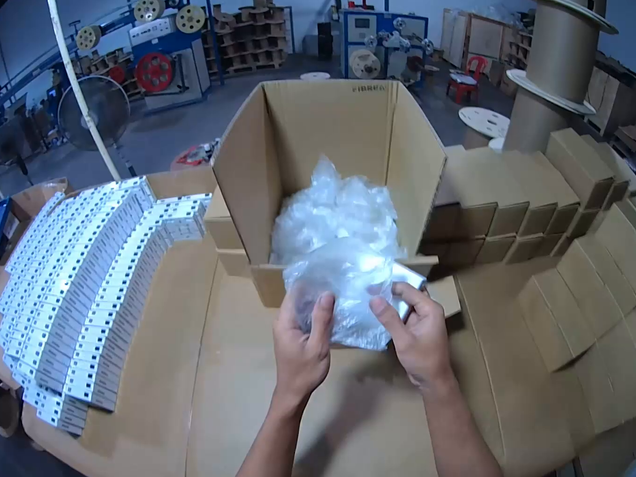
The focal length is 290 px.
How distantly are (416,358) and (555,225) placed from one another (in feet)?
1.982

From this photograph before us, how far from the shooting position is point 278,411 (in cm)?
27.4

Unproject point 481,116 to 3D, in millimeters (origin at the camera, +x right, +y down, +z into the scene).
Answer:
(839, -623, 1215)

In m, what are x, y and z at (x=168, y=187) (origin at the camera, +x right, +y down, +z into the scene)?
(-0.438, -0.150, 0.761)

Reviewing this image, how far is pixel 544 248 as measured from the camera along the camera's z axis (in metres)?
0.620

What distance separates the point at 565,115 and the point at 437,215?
2.308 feet

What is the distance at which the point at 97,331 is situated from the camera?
18.81 inches

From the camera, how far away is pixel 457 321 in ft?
1.855

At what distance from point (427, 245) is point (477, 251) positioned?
0.145 m

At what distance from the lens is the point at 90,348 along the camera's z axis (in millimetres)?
445

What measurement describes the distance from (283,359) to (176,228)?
23.82 inches

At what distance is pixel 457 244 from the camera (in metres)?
0.609

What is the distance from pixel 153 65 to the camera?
3.564 metres

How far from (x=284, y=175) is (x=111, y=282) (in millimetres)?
517

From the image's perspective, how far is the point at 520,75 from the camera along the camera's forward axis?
2.357ft

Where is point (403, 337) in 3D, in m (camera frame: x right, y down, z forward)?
(0.089, 0.103, 0.279)

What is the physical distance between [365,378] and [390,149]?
1.672ft

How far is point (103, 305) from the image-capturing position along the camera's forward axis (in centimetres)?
52.1
